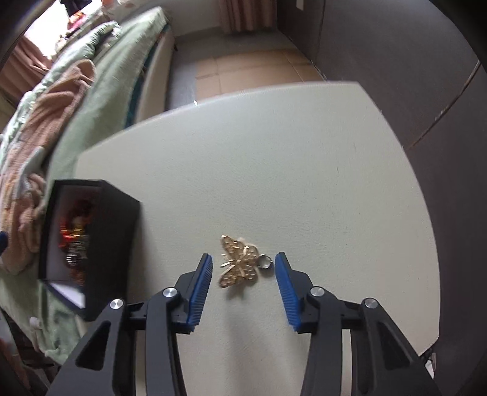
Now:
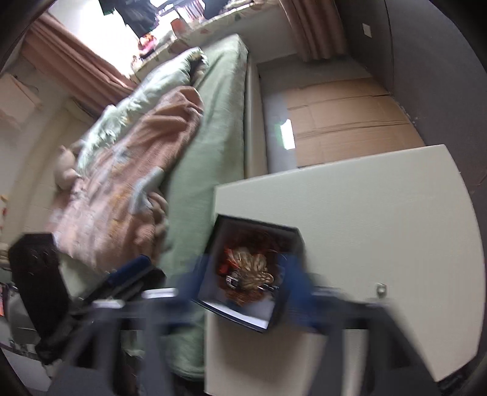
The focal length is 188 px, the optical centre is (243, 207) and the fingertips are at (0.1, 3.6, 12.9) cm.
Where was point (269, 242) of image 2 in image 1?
[96, 205]
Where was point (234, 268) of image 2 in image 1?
[69, 242]
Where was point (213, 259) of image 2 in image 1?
[56, 235]
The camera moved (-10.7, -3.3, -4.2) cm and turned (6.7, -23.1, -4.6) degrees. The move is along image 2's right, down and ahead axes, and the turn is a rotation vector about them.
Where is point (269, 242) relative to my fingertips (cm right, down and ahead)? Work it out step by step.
In image 1: (96, 205)
Lens distortion: too large to triangulate
Depth by eye ≈ 22.9 cm
Right of the camera = (x - centre x) × depth / focal length = (269 - 243) × 22.9 / 188 = 3.2 cm
Down from the camera = (y - centre y) × depth / focal length = (242 - 207) × 22.9 / 188 = 4.3 cm
From the fingertips = (right, down, depth) - fingertips = (3.2, 4.3, 22.9) - (0.1, 3.6, 12.9) = (3.1, 0.7, 10.0) cm
Between the fingers? no
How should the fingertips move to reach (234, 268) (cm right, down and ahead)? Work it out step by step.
In image 1: (69, 242)
Lens distortion: too large to triangulate
Depth by eye ≈ 22.7 cm
Right of the camera ≈ -1.2 cm
Down from the camera ≈ 7.6 cm
From the fingertips = (right, down, depth) - fingertips = (-1.2, 7.6, 22.7) - (0.1, 3.6, 12.9) = (-1.3, 4.0, 9.8) cm
Between the fingers? no
